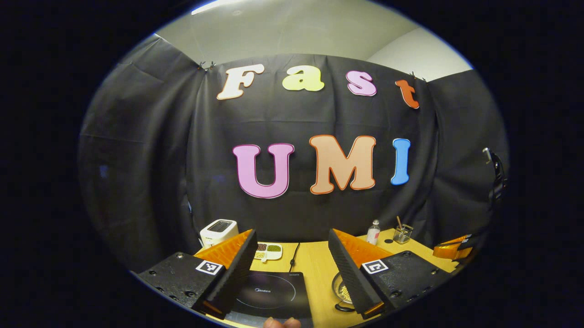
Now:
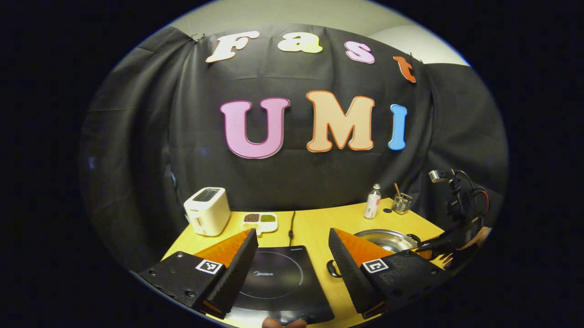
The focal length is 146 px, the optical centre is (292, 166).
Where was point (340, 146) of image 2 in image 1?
[342, 187]
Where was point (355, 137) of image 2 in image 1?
[357, 178]
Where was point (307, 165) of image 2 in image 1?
[311, 204]
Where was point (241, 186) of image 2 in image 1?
[251, 220]
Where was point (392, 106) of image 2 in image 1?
[394, 141]
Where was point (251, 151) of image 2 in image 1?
[260, 191]
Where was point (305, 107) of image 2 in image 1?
[308, 152]
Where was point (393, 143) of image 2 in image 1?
[396, 179]
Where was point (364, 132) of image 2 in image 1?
[365, 172]
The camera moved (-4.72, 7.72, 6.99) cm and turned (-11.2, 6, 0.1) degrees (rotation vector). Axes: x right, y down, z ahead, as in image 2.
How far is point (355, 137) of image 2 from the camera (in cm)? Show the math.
In image 1: (357, 178)
Lens distortion: too large to triangulate
Depth by eye ~ 62.2 cm
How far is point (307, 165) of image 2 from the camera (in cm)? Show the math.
In image 1: (311, 204)
Lens distortion: too large to triangulate
Depth by eye ~ 65.0 cm
